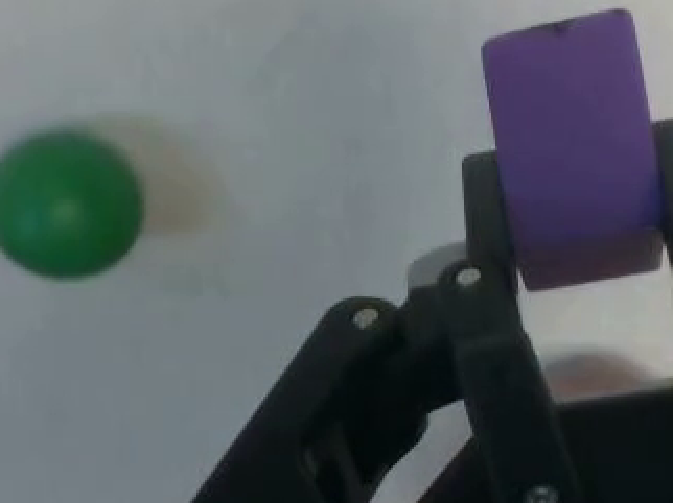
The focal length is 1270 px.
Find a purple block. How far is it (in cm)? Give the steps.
Location: (575, 153)
Opposite edges: (554, 24), (596, 278)
Span in pixels = sqrt((596 - 554)^2 + (278 - 24)^2) = 257 px
Actual span ≈ 4.0 cm
Distance from the camera = focal length * actual span / span in pixels = 1270 * 4.0 / 257 = 19.8 cm
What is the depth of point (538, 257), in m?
0.201
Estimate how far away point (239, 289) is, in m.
0.411
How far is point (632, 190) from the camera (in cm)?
19.6
